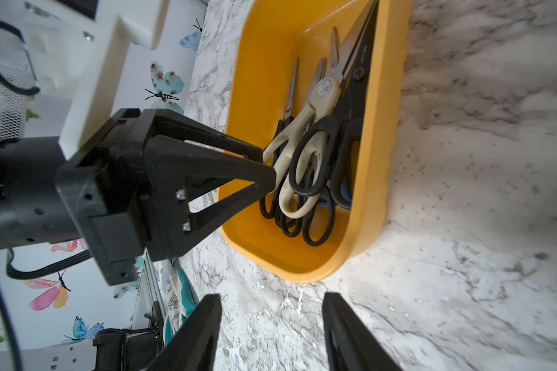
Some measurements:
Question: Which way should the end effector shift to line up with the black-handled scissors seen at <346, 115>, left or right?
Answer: right

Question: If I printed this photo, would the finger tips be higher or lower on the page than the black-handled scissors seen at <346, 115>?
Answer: lower

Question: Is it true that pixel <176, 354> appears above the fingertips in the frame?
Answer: no

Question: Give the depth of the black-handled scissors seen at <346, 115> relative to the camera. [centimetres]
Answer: 15.1 centimeters

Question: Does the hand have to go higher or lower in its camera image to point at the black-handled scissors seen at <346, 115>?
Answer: up

